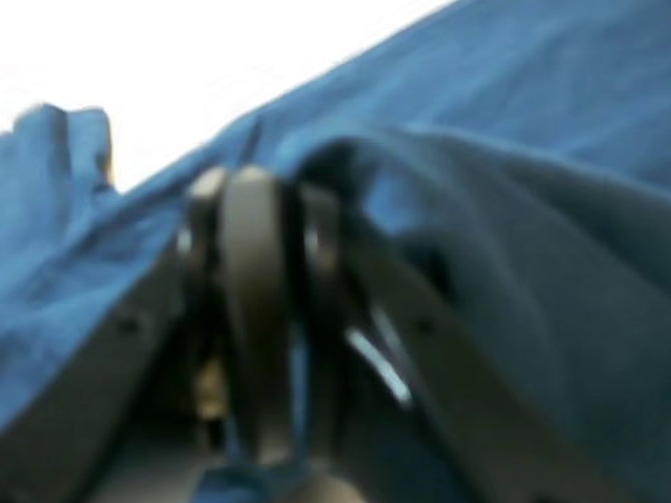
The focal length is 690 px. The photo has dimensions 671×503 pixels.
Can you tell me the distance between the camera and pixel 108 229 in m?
0.352

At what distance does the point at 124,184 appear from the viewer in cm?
37.5

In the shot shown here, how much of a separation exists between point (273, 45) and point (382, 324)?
308 millimetres

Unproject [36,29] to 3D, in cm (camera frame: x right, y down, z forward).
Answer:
(-21.6, -16.0, 48.6)

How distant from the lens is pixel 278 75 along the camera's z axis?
35.6cm

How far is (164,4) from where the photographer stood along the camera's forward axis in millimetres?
425

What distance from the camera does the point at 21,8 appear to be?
507 mm

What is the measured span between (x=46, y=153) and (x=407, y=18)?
8.82 inches

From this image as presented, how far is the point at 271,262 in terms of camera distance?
0.095 m

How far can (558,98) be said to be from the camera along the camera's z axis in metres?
0.268

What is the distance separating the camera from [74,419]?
0.066 metres

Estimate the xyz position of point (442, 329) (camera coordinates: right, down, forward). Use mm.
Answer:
(12, 9, 82)

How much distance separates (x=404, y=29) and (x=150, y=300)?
266 millimetres

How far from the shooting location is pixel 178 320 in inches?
3.33

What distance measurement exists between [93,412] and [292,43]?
0.318 meters

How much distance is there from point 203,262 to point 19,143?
1.244ft

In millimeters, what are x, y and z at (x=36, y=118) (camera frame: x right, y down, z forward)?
(-188, -84, 421)

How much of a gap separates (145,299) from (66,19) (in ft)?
1.472
